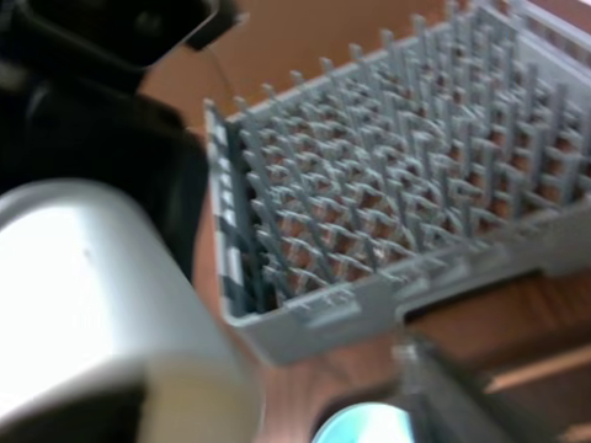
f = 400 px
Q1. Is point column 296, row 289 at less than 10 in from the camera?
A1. no

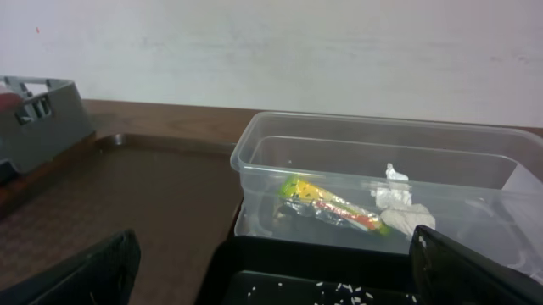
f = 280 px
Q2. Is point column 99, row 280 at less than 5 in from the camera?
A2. yes

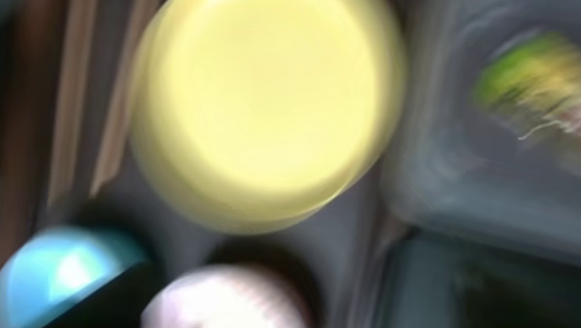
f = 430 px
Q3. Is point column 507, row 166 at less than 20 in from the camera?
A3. yes

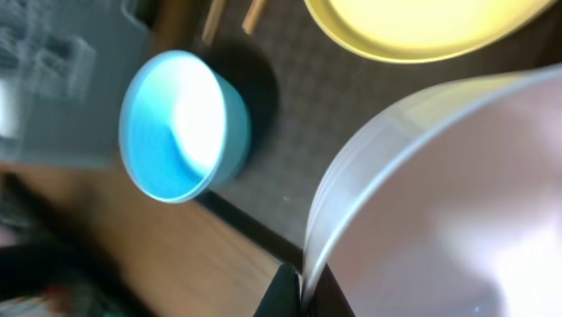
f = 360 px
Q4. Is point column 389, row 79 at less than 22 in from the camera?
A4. yes

